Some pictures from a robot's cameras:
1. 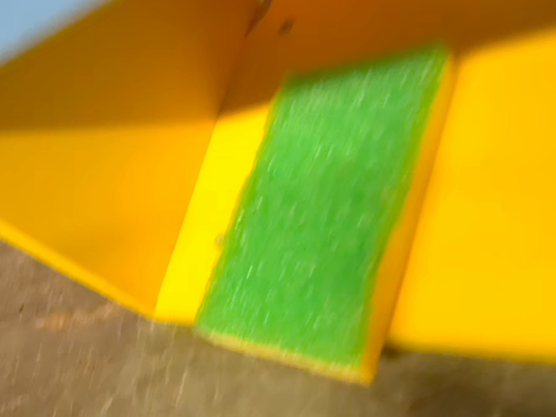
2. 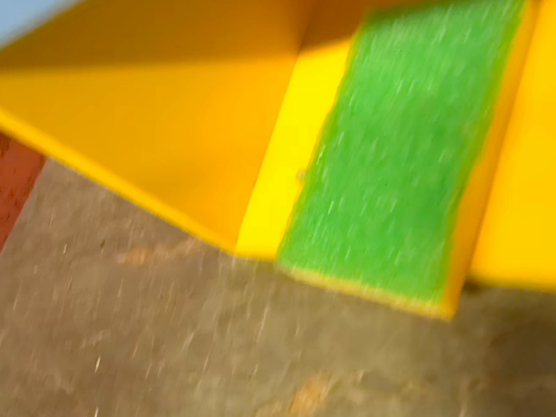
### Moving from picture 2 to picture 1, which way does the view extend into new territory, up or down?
up

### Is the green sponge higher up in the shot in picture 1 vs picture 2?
no

